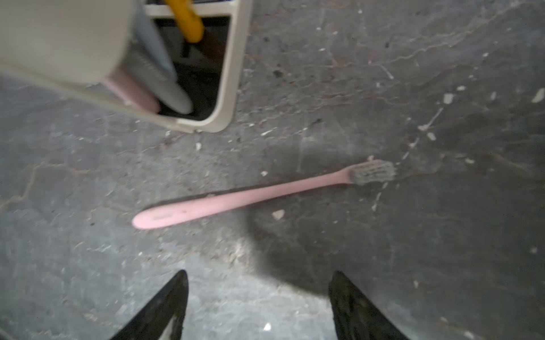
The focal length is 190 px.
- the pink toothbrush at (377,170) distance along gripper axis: 39 millimetres
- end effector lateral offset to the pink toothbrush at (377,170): Right 67 millimetres
